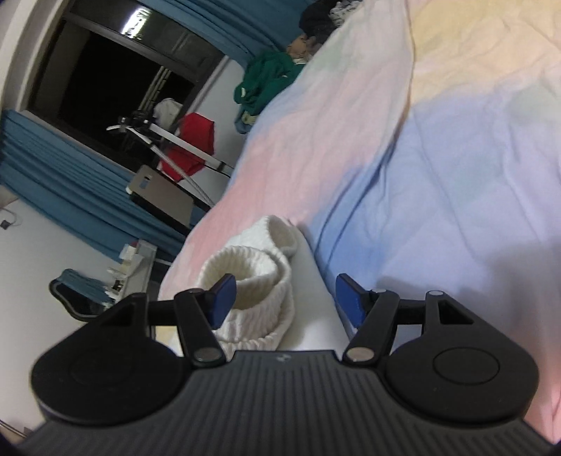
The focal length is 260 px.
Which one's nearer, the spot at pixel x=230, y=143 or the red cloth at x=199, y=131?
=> The red cloth at x=199, y=131.
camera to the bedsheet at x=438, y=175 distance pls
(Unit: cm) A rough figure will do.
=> 21 cm.
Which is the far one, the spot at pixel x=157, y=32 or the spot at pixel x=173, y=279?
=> The spot at pixel x=157, y=32.
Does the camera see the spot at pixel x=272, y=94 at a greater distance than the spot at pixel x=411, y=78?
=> Yep.
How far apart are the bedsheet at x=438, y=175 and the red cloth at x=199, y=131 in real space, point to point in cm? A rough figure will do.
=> 139 cm.
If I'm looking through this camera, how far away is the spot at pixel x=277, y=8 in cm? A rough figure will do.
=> 128 cm.
